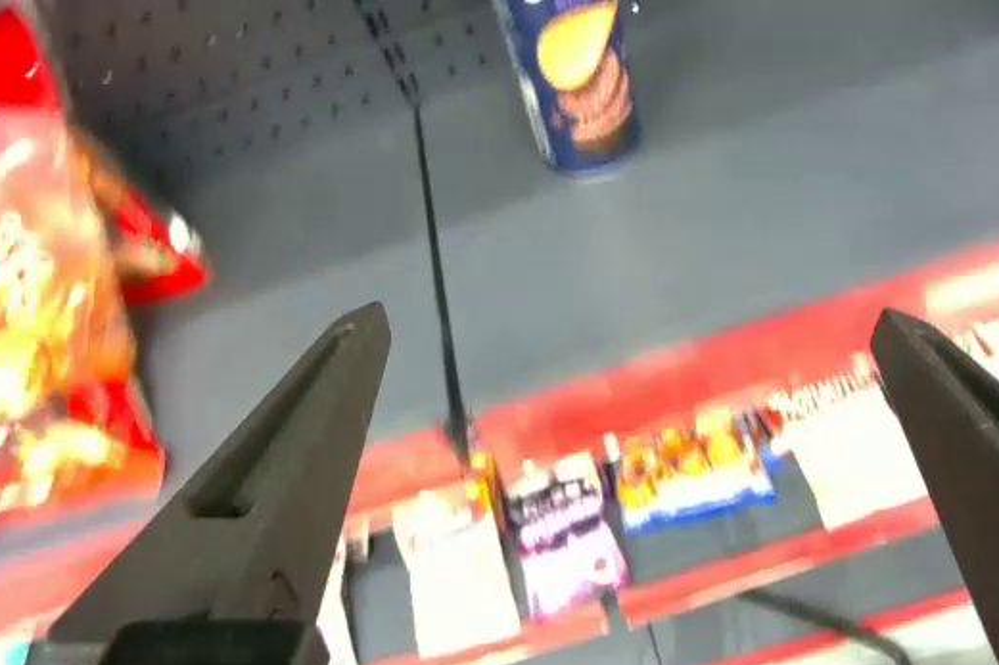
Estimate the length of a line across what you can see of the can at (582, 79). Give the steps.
Actual size ~ 6.4 cm
Edge pixels: (520, 90), (628, 72)
Apparent size = sqrt((628 - 520)**2 + (90 - 72)**2) = 109 px
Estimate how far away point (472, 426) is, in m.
0.321
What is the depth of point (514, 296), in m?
0.356
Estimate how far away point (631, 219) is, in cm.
36.9
